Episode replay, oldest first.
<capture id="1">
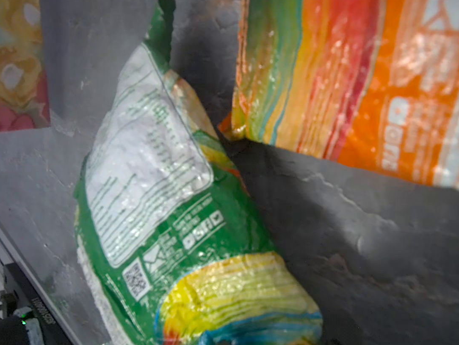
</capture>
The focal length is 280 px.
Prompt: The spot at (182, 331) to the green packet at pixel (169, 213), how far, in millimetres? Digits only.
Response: 33

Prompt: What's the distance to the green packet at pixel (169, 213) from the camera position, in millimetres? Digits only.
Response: 91

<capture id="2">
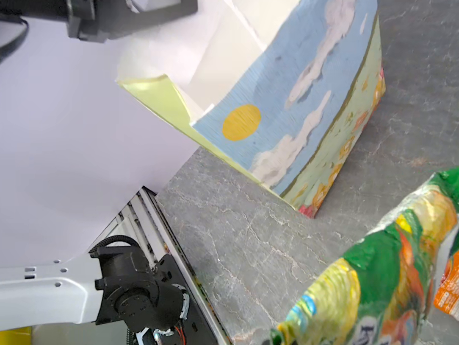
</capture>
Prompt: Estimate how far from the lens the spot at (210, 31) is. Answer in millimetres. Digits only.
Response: 282

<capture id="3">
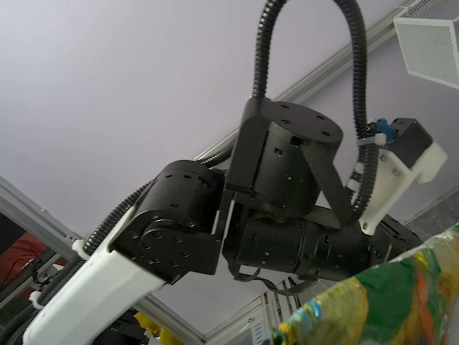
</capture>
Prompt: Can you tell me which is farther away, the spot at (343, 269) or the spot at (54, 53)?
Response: spot at (54, 53)

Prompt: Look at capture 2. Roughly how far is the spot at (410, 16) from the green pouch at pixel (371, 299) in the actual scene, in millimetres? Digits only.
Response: 581

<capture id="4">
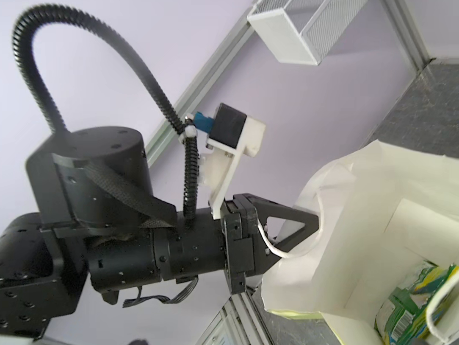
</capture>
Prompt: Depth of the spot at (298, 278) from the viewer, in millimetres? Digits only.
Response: 286

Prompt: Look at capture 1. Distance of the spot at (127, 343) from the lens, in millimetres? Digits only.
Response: 102

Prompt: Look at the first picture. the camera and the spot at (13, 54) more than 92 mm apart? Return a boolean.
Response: True

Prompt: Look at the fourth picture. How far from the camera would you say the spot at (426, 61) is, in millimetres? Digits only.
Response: 679

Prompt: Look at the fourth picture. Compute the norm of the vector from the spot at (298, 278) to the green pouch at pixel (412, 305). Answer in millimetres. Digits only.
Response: 234

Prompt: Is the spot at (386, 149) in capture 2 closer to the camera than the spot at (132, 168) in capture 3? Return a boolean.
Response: True

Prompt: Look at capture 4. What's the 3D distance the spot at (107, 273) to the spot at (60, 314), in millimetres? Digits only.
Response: 42

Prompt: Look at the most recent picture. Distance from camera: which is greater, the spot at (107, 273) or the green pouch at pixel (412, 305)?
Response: green pouch at pixel (412, 305)

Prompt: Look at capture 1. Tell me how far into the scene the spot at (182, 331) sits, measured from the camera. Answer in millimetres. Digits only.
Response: 84

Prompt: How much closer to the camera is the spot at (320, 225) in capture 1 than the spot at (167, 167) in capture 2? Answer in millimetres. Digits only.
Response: 616

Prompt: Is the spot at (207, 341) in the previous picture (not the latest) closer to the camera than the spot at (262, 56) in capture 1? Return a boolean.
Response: False

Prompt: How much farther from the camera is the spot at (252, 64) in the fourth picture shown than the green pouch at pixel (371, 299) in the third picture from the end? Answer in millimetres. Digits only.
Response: 505

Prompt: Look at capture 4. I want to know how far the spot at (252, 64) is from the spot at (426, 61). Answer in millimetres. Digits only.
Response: 468

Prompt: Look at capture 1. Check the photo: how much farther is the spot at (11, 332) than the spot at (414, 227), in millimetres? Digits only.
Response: 212

